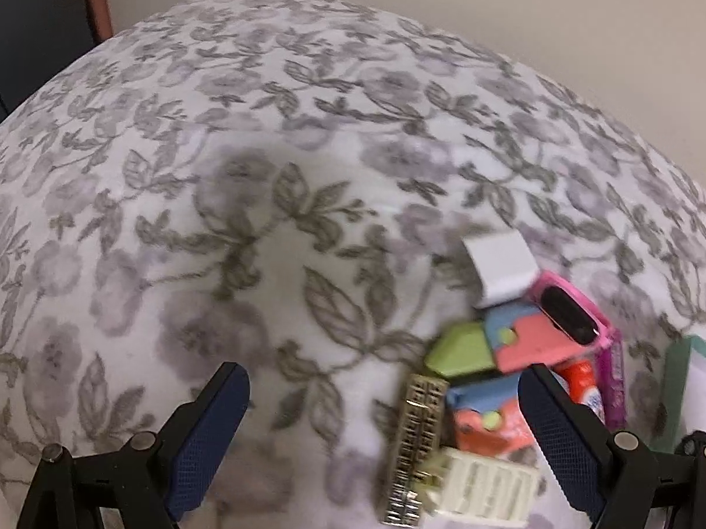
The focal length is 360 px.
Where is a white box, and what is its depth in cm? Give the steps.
Position in the image: (502, 265)
Edges: (496, 232), (512, 300)
Size in pixels = √((512 − 496)² + (300 − 232)²) = 70 px
Physical size ≈ 4.3 cm
Depth = focal length × physical size ÷ size in pixels = 360 × 4.3 ÷ 70 = 22.1 cm
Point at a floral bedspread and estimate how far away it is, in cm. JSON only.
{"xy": [220, 217], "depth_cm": 22.9}
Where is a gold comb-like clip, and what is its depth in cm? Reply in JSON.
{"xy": [415, 451], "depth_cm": 16.0}
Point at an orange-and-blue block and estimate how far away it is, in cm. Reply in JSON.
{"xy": [485, 419], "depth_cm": 16.4}
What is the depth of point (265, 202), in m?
0.239
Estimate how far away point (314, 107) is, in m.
0.298
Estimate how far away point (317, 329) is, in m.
0.200
